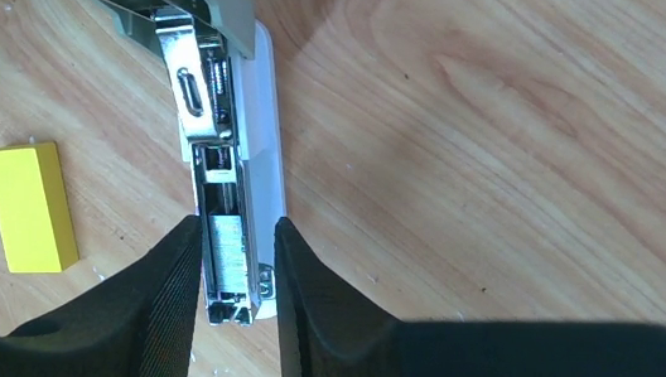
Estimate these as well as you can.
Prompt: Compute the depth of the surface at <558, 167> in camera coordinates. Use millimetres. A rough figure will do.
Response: 177 mm

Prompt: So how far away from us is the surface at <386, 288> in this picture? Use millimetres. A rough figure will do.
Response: 196 mm

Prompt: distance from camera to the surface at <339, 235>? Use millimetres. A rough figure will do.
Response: 193 mm

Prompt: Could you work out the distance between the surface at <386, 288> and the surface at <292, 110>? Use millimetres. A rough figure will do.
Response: 70 mm

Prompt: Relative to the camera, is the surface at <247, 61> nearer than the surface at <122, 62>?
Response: Yep

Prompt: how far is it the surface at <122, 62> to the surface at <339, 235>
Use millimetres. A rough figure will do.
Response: 99 mm

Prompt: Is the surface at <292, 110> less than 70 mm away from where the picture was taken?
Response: Nope

